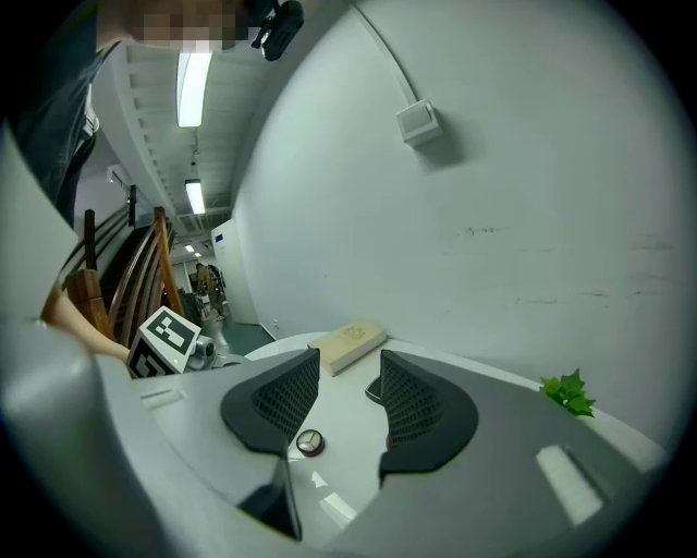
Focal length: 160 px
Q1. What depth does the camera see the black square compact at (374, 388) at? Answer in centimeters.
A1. ~31.9 cm

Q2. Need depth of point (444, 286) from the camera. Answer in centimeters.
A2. ~36.7 cm

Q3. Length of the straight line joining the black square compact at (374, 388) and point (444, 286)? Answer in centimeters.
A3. ~29.0 cm

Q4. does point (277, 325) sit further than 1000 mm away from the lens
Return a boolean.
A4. True

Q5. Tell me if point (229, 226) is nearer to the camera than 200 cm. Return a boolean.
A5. False

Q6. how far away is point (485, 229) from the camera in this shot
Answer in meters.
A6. ~0.273 m

